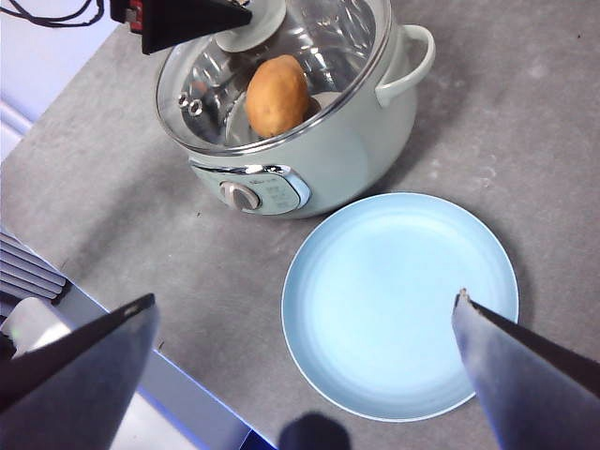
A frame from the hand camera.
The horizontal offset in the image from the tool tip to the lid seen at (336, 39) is 3 cm right.
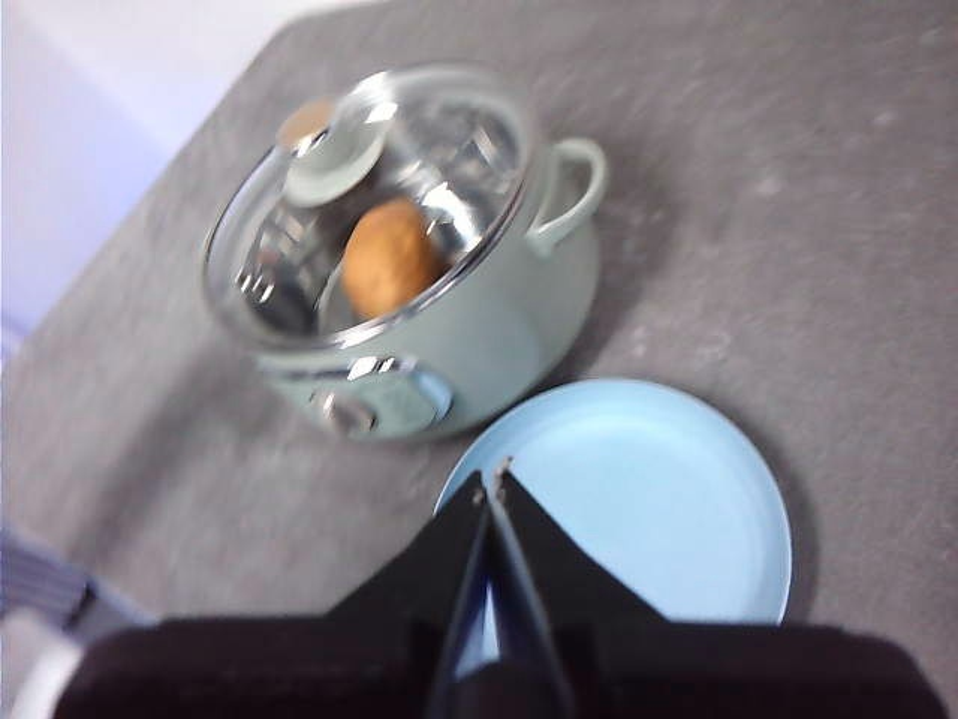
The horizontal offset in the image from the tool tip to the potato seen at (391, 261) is 6 cm left.
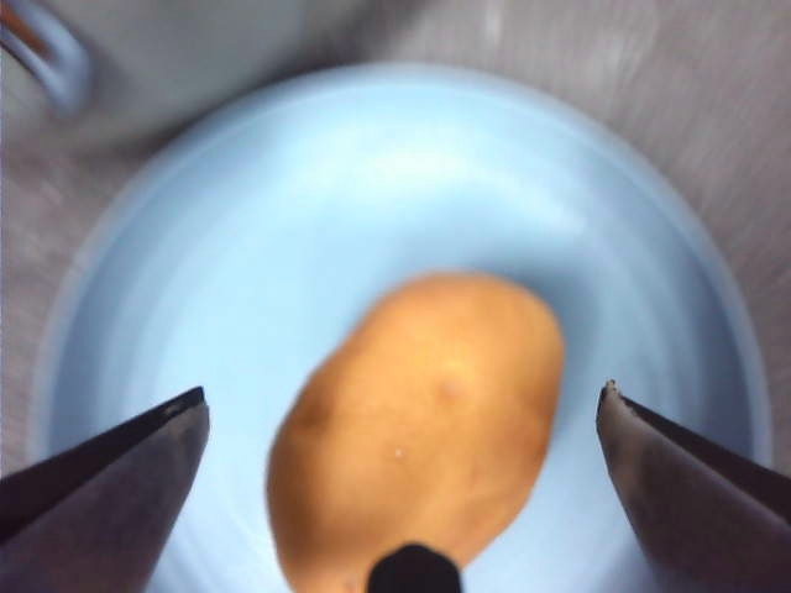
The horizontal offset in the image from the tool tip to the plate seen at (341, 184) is 2 cm left.
